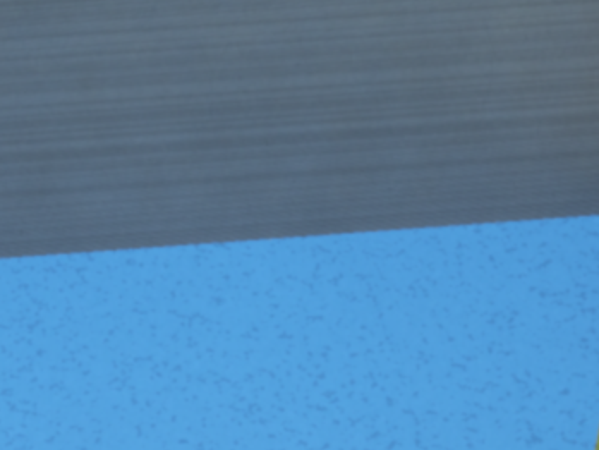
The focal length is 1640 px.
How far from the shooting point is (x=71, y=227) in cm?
50.0

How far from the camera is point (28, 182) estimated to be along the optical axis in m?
0.488

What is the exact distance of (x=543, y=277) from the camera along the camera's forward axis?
504 mm

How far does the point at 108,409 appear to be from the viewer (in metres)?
0.449
